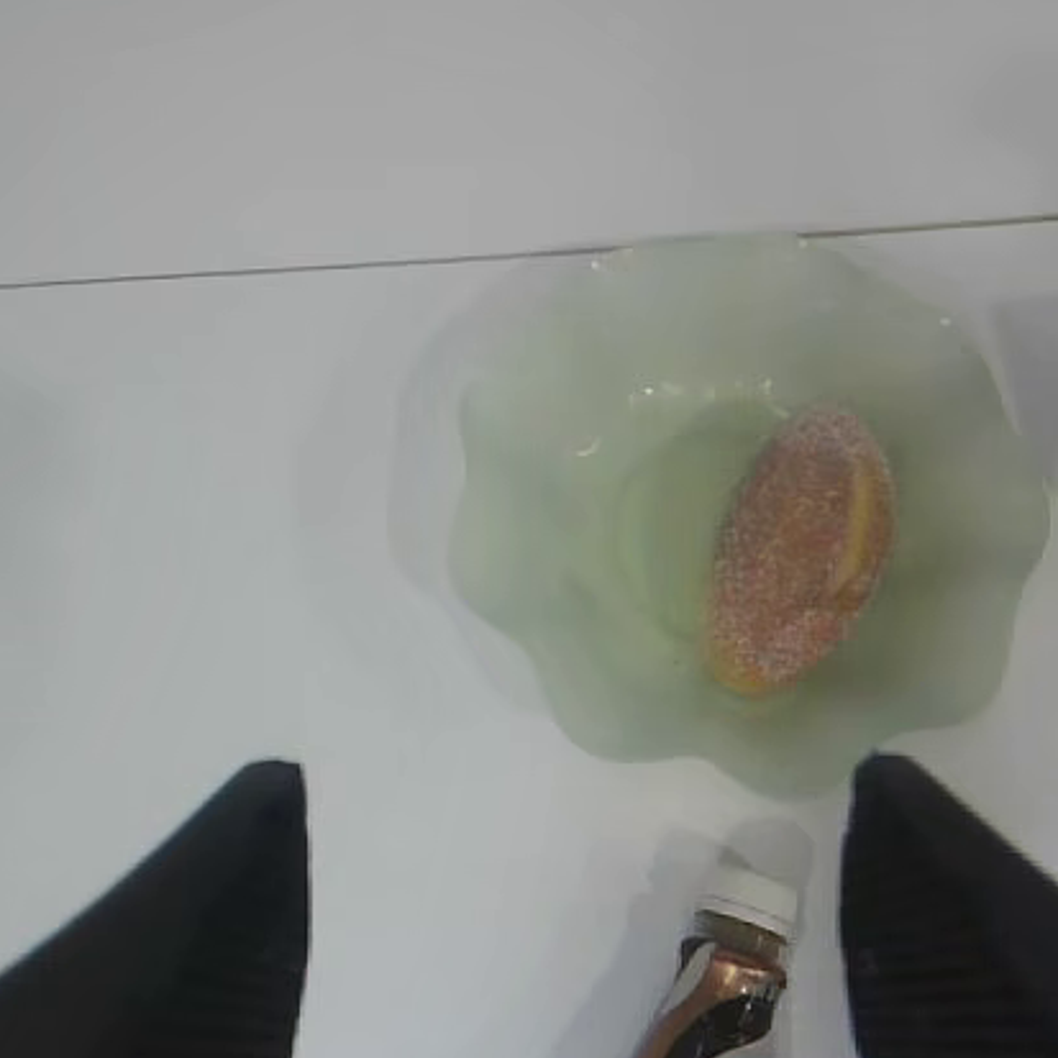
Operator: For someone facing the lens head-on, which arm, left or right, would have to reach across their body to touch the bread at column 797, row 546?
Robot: right
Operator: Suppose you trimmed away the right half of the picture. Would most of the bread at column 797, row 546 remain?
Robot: no
